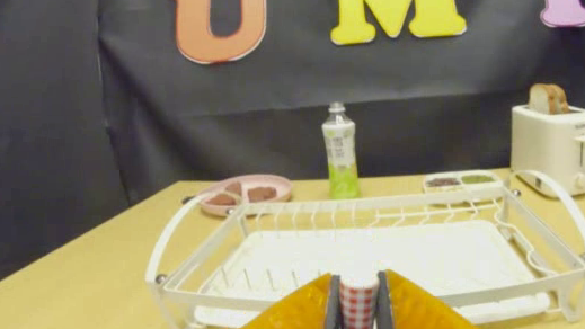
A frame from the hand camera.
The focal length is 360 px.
Locate the green-filled bottle with one point. (x=338, y=152)
Locate a pink plate and estimate the distance from the camera (metres). (x=246, y=193), 0.80m
Give a pixel on a white toaster, and its distance along the optical axis in metres. (x=557, y=145), 0.51m
Are the camera and point (x=174, y=18) separated by more than 1.6m? no
More than 1m between the camera and point (x=452, y=241)? no
